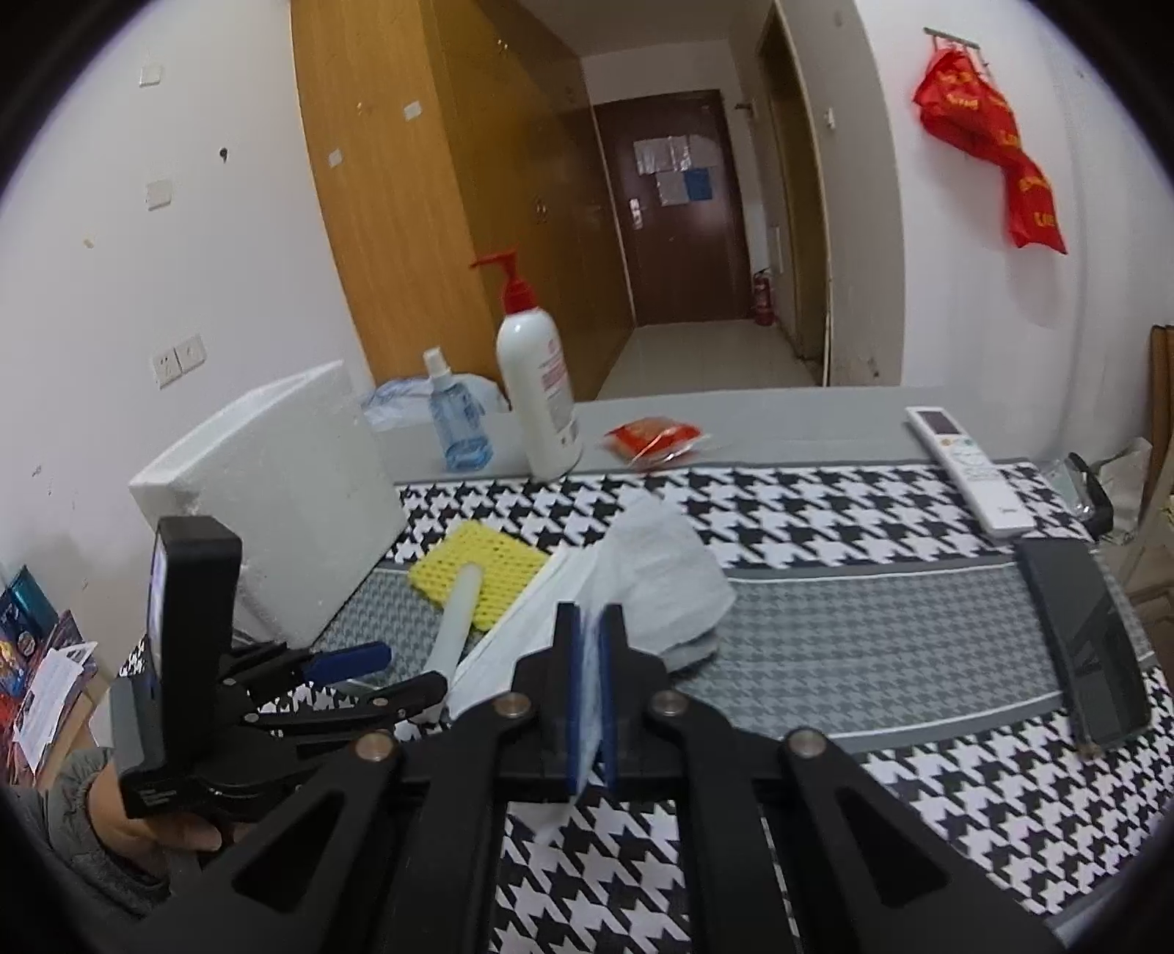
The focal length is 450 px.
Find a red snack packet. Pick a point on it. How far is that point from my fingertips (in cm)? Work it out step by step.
Where the fingertips would meet: at (591, 623), depth ≈ 12.9 cm
Red snack packet: at (650, 442), depth ≈ 37.1 cm
Forward = object depth − fingertip depth = 37.1 − 12.9 = 24.2 cm
Right of the fingertips ≈ 5.1 cm
Down from the fingertips ≈ -8.4 cm
Distance = √(forward² + right² + down²) = √(24.2² + 5.1² + (-8.4)²) = 26.1 cm
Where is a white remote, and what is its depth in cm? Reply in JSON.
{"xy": [960, 452], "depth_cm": 27.7}
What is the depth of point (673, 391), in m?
2.404
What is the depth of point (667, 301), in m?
3.496
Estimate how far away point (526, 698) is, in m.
0.083
